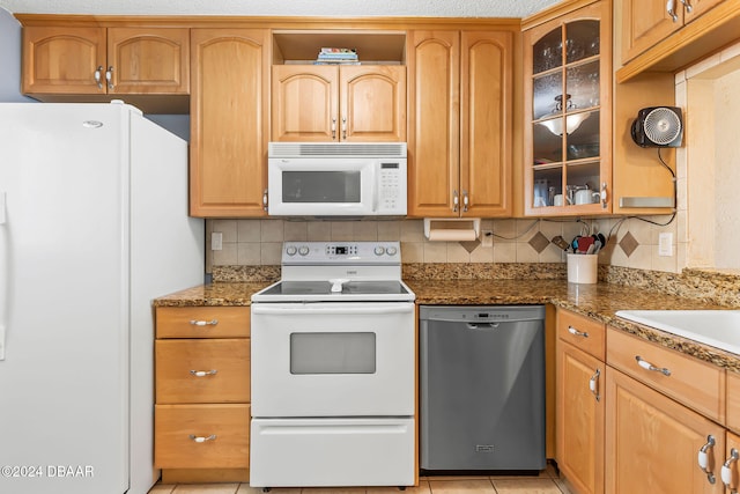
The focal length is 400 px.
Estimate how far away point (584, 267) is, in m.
2.189
